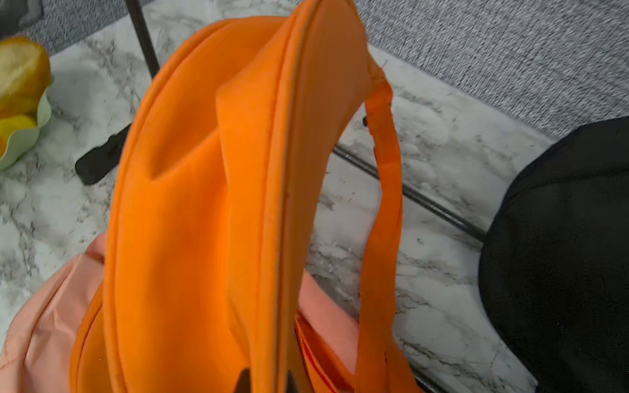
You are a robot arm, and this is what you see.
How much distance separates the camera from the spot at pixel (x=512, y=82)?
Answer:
Around 0.60 m
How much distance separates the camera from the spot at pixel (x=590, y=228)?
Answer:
Around 0.28 m
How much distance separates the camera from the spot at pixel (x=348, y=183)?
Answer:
Around 0.49 m
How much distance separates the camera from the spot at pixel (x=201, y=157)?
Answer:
Around 0.10 m
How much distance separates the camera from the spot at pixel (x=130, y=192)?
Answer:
Around 0.10 m
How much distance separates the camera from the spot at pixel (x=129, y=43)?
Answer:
Around 0.61 m
